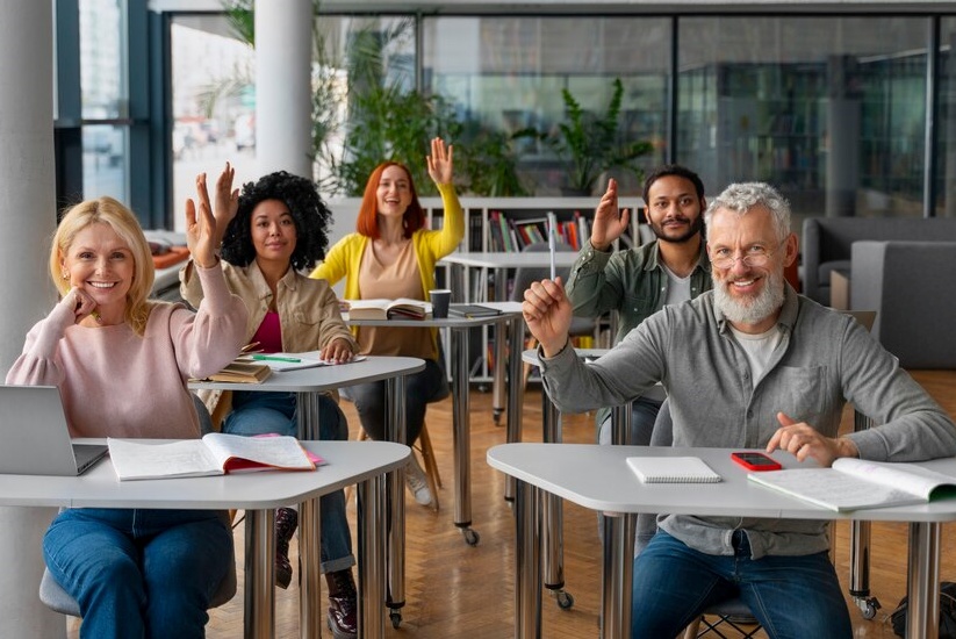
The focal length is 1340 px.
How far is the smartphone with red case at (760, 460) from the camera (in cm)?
252.8
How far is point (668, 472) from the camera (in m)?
2.47
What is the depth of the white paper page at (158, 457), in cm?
254.7
